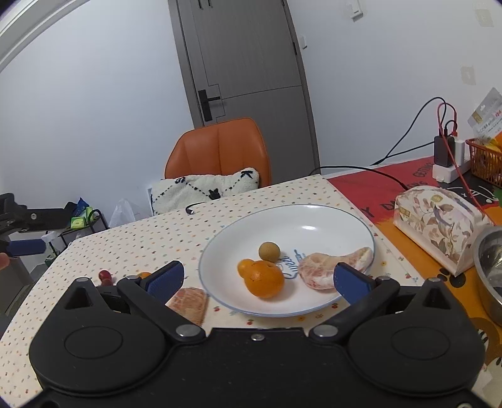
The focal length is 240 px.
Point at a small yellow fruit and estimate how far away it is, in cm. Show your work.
Pixel: (269, 251)
Opposite edges: (259, 249), (279, 254)
Size in pixels = √((279 − 259)² + (254 − 249)²) = 21 px
True size ≈ 2.7 cm
Depth = focal length × true size ÷ size in pixels = 240 × 2.7 ÷ 21 = 30.9 cm
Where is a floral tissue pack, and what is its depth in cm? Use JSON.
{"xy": [441, 222], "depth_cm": 21.3}
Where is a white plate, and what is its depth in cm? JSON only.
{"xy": [302, 230], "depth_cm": 34.2}
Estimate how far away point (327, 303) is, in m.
0.180
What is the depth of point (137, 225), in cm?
53.5
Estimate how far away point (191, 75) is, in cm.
147.1
